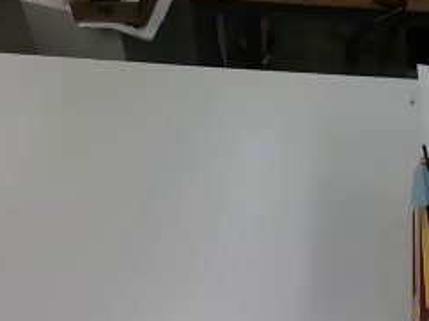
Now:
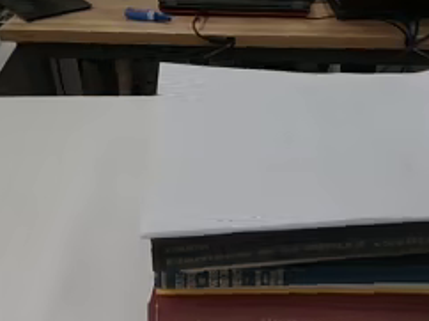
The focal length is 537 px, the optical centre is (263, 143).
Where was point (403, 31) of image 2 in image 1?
out of view
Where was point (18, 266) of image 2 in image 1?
[268, 250]
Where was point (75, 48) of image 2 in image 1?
[243, 6]
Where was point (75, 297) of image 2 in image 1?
[327, 288]
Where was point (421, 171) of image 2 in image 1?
out of view
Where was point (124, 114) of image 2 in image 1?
[333, 96]
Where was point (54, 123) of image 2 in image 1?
[268, 101]
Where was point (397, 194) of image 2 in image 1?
out of view
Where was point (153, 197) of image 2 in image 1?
out of view
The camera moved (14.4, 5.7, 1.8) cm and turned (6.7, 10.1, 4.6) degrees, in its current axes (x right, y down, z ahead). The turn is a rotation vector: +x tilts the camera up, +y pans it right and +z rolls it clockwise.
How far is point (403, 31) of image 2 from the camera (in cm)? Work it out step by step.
Same point in image 1: out of view, so can't triangulate
Estimated depth: about 123.1 cm
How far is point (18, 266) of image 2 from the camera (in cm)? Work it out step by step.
Same point in image 1: (268, 250)
Lens distortion: small
Without the rotation = (268, 250) rotated by (-6.7, -10.1, -4.6) degrees = (183, 322)
Parallax in x = 183 - 18 = 165 px
Pixels from centre = 183 - 263 = -80 px
Depth = (focal length * move right - pixels from centre * move ahead) / parallax = (537 * 14.4 - (-80) * 1.8) / 165 = (7732.8 - (-144)) / 165 = 7876.8 / 165 = 47.7 cm
